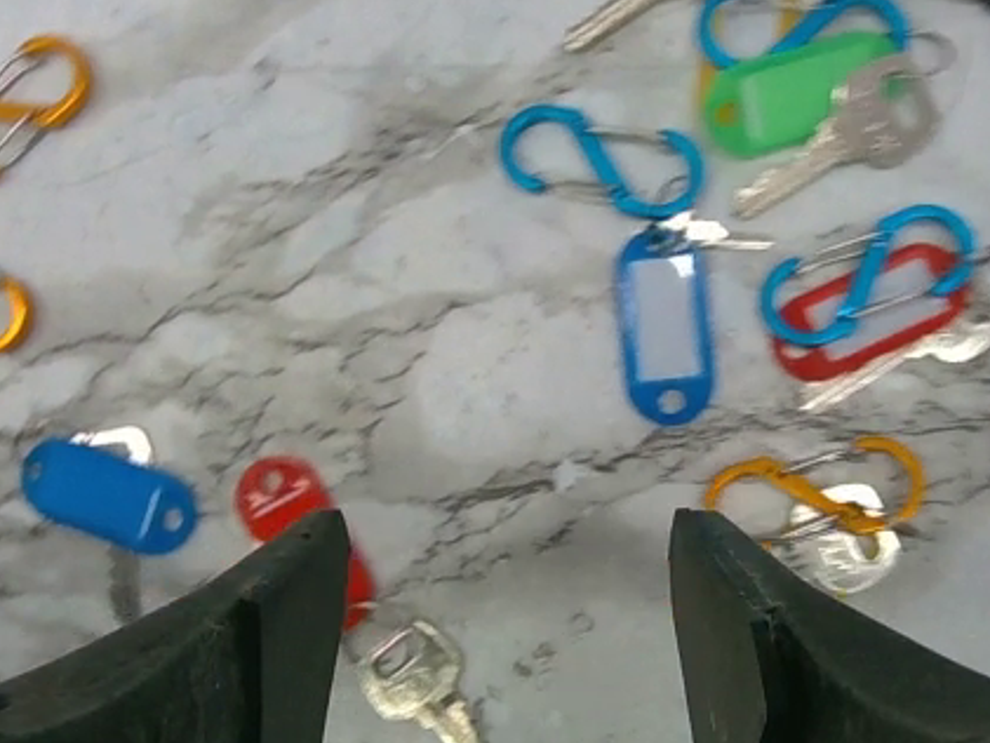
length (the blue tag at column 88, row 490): 5 cm
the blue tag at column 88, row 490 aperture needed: 2 cm
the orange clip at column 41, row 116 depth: 25 cm
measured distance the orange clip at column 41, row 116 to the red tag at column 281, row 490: 12 cm
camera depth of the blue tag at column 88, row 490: 24 cm
